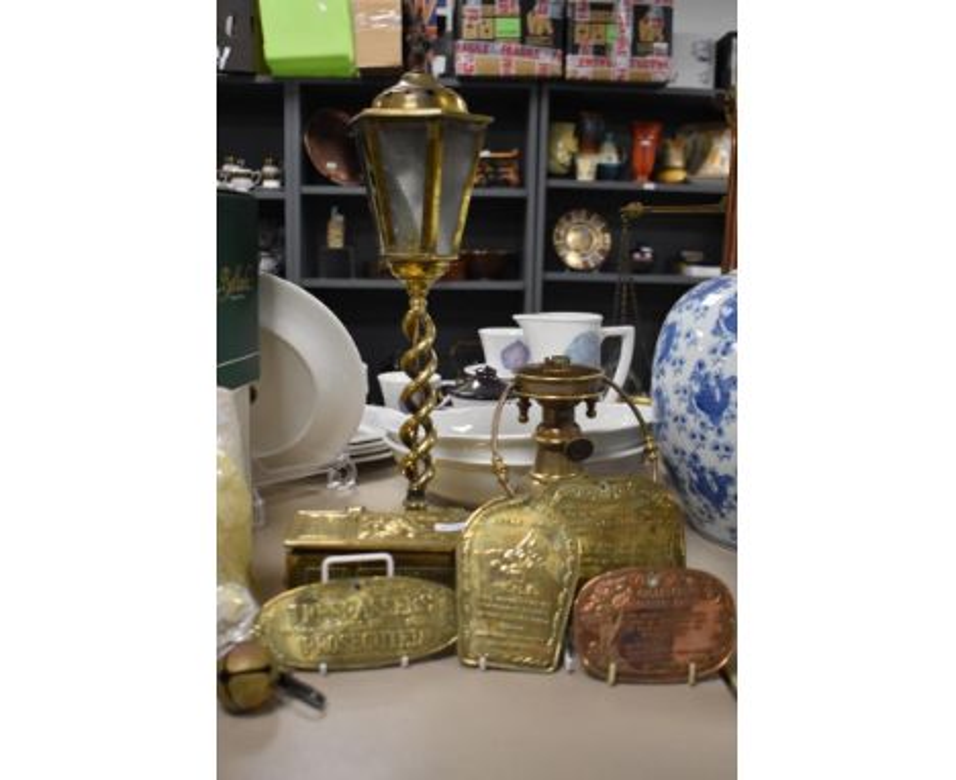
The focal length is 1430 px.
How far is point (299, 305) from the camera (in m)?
1.477
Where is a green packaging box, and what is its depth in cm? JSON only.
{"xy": [237, 288], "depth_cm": 134.4}
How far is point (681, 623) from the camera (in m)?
1.104
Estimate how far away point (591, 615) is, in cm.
110.3
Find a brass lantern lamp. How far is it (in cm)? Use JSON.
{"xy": [417, 225], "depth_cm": 131.5}
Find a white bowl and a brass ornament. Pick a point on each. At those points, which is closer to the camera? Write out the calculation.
White bowl: pixel (519, 435), depth: about 136.8 cm
Brass ornament: pixel (358, 623), depth: about 111.1 cm
Depths: 111.1 < 136.8
Closer: brass ornament
